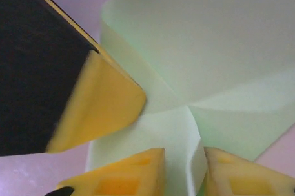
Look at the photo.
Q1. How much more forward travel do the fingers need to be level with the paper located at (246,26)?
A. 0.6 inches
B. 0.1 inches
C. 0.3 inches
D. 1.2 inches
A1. D

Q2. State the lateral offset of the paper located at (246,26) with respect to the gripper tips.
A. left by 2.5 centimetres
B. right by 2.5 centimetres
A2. B

